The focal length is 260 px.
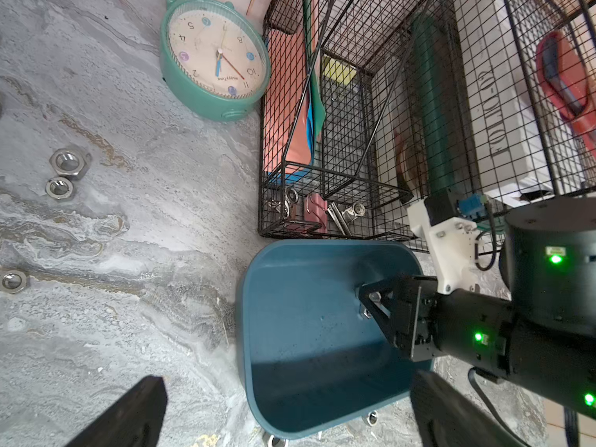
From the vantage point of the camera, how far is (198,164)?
0.294 metres

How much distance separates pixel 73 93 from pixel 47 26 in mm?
67

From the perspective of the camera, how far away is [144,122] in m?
0.276

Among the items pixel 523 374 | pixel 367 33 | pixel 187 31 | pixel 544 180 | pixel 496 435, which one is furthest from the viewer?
pixel 367 33

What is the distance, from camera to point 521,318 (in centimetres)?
17.7

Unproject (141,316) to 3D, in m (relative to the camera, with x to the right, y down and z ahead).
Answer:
(-0.146, 0.081, 0.236)

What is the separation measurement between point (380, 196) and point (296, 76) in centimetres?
20.6

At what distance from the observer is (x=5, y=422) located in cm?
18.0

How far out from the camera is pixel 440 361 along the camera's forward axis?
1.350ft

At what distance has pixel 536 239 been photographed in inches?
5.79

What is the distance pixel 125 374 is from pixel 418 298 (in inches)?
10.25

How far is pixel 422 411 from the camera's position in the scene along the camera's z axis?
0.300ft

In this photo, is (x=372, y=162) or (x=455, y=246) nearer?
(x=455, y=246)

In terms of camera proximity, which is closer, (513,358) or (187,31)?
(513,358)

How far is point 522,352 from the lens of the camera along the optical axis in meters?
0.170

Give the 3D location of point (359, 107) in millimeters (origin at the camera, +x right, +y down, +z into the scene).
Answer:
(100, -179, 444)

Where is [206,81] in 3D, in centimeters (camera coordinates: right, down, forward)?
(-10.1, -14.5, 28.9)

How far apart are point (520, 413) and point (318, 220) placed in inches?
20.78

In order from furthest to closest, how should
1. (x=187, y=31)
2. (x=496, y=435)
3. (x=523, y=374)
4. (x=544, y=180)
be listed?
(x=187, y=31) > (x=544, y=180) > (x=523, y=374) > (x=496, y=435)

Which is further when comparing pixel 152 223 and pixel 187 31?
pixel 187 31

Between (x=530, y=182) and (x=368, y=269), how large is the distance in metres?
0.192

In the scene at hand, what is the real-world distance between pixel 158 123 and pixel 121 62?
0.070 meters

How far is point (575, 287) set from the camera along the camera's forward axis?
13.6 cm
